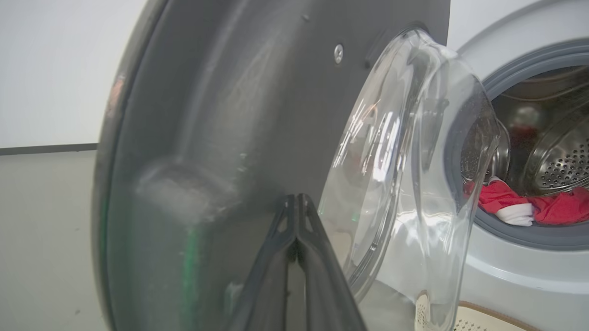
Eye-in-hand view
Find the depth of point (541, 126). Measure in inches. 23.7
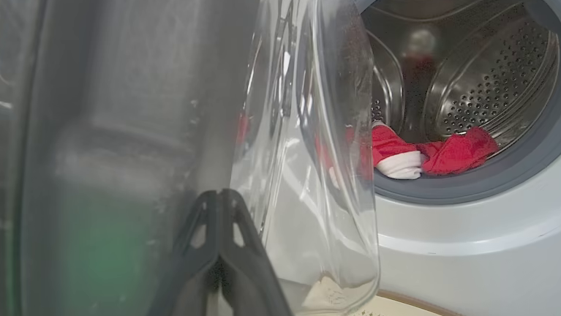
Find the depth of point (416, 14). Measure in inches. 30.8
